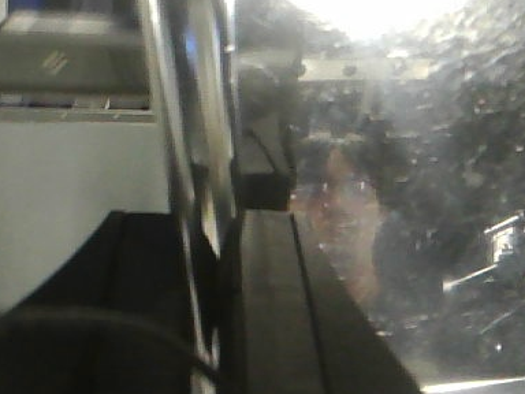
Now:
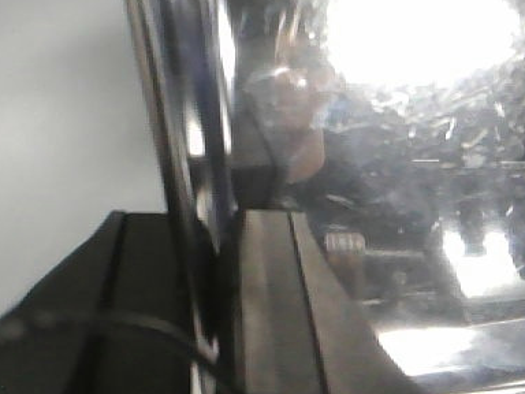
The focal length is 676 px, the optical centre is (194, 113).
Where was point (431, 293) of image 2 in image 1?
[377, 264]
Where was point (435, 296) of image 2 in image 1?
[381, 266]
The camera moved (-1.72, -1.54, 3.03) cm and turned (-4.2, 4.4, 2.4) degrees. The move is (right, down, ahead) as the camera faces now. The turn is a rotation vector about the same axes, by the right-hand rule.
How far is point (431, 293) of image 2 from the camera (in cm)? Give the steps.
Same point in image 1: (377, 264)
Lens distortion: small
Corrected for the turn = (377, 264) rotated by (4.2, -4.4, -2.4) degrees = (325, 204)
Disparity in x = 325 - 431 = -106 px
Pixels from centre = 325 - 194 = 131 px
Depth = (focal length × move right - pixels from centre × move ahead) / disparity = (676 × (-1.72) - 131 × 3.03) / (-106) = (-1162.72 - 396.93) / (-106) = -1559.65 / (-106) = 14.7 cm
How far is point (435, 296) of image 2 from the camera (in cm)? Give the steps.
Same point in image 1: (381, 266)
Lens distortion: small
Corrected for the turn = (381, 266) rotated by (4.2, -4.4, -2.4) degrees = (329, 206)
Disparity in x = 329 - 435 = -106 px
Pixels from centre = 329 - 194 = 135 px
Depth = (focal length × move right - pixels from centre × move ahead) / disparity = (676 × (-1.72) - 135 × 3.03) / (-106) = (-1162.72 - 409.05) / (-106) = -1571.77 / (-106) = 14.8 cm
